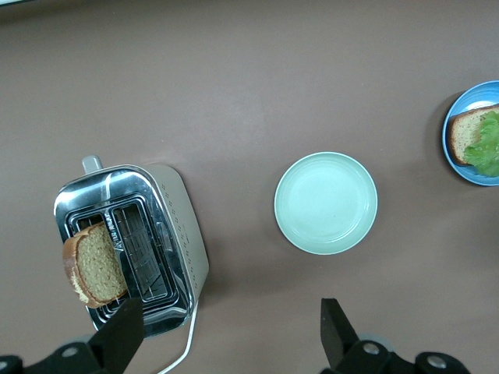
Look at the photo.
Q: If this image were spun half a turn, would the gripper appear right of the toaster?
A) yes B) no
A: B
Q: If only the toaster can be moved, which way, left or right, should it go in the camera image to line up with the gripper?
A) right B) left
A: A
